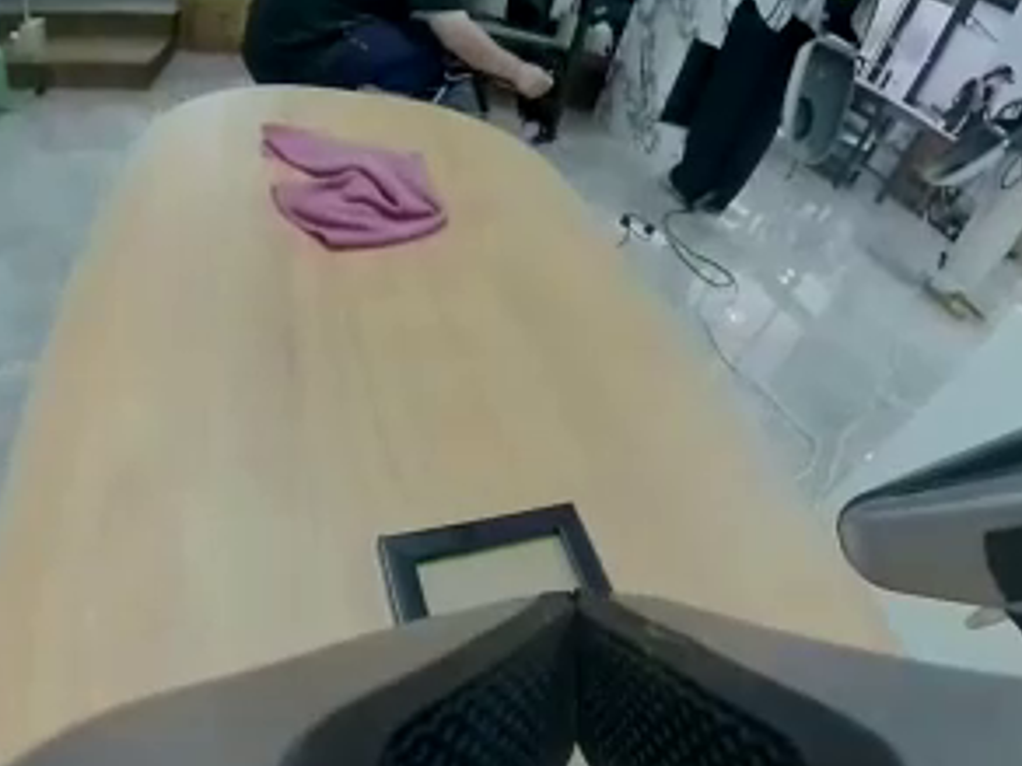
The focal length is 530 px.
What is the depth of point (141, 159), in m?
0.415
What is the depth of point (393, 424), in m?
0.308
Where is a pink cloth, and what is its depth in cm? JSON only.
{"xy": [351, 194], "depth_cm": 44.9}
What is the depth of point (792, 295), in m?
1.772
